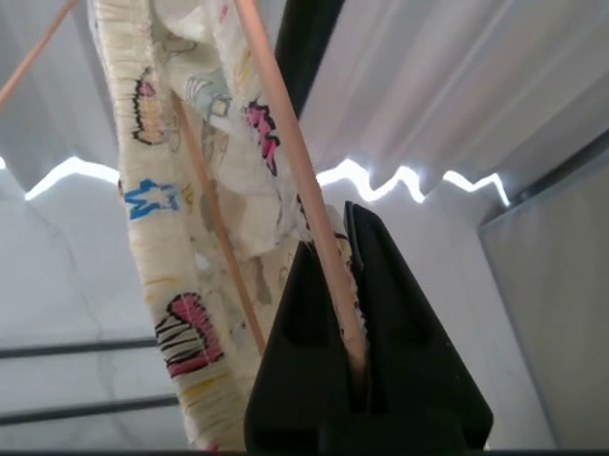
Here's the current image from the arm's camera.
Which one is more distant from the lens: the surface at column 459, row 79 or the surface at column 576, row 337? Answer: The more distant is the surface at column 576, row 337.
How distant is the surface at column 459, row 79 from the surface at column 18, row 424? Report lengths in millimetres. Answer: My estimate is 1264mm.
Can you measure the surface at column 454, row 295 to the surface at column 503, row 193? Report lengths in millimetres. Answer: ~458mm
